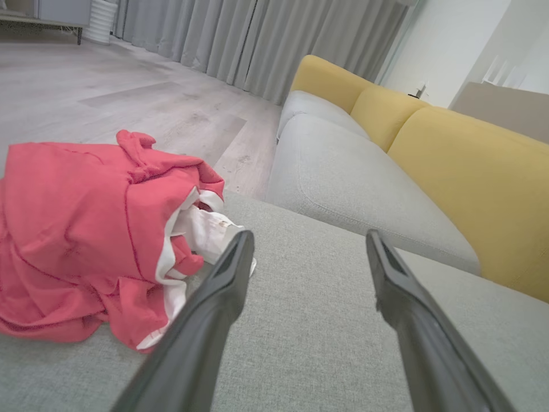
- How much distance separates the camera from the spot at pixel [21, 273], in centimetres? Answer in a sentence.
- The range from the camera to the spot at pixel [21, 273] is 18 cm.
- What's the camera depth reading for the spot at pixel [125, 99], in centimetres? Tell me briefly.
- The depth of the spot at pixel [125, 99] is 171 cm.
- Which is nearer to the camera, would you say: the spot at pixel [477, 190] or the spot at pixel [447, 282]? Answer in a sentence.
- Out of the spot at pixel [477, 190] and the spot at pixel [447, 282], closest to the camera is the spot at pixel [447, 282].
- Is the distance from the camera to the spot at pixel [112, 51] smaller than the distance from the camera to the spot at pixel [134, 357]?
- Nope
